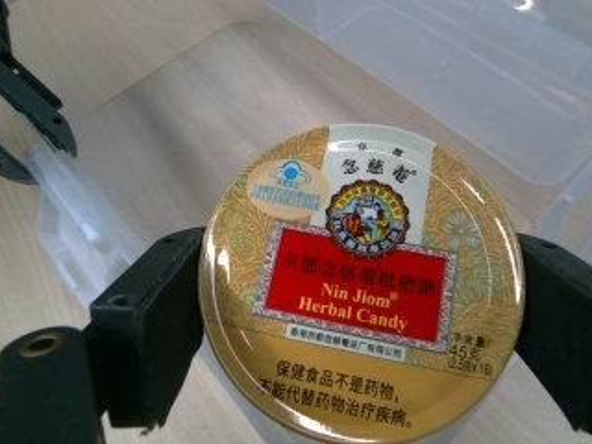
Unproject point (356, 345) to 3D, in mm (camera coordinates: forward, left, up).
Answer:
(77, -12, -24)

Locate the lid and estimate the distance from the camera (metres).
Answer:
[496, 74], 0.296 metres

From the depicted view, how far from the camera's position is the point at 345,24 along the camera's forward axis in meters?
0.337

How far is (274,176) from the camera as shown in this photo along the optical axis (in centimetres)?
8.6

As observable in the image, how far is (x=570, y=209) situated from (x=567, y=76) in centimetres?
11.6

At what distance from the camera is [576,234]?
0.233 metres

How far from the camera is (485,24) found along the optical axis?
32.1cm

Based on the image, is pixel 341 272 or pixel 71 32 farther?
pixel 71 32

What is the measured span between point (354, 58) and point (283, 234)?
275 mm

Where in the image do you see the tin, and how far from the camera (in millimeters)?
[363,278], 80 millimeters

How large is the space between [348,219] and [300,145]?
1.9 cm

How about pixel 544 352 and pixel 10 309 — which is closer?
pixel 544 352

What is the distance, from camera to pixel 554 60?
29.7 cm

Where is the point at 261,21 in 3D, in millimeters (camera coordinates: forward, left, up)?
(350, 29, 175)

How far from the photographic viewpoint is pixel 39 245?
0.274m

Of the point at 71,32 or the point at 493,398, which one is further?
the point at 71,32

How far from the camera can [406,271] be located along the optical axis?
0.260 feet

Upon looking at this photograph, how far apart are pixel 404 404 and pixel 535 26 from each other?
353 millimetres

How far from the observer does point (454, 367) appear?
0.244 ft
